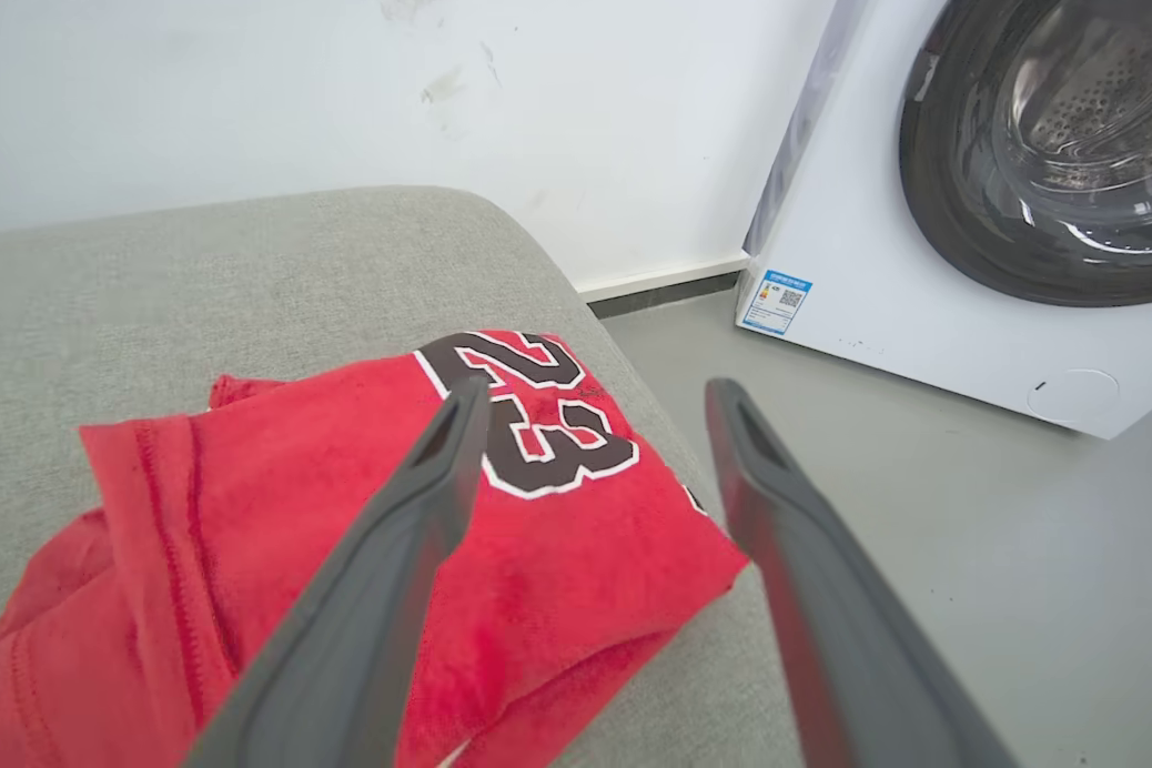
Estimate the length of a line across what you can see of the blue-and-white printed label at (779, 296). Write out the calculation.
Physical size ≈ 9.3 cm
Edge pixels: (763, 330), (790, 276)
Size in the image = √((790 − 763)² + (330 − 276)²) = 60 px
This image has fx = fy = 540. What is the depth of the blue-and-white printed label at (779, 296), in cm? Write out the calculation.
Depth = focal length × physical size / size in the image = 540 × 9.3 / 60 = 83.7 cm
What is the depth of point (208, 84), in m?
0.452
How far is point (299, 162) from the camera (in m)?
0.523
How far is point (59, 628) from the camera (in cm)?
13.9
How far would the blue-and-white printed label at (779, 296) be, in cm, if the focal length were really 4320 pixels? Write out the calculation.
Depth = focal length × physical size / size in the image = 4320 × 9.3 / 60 = 669.6 cm
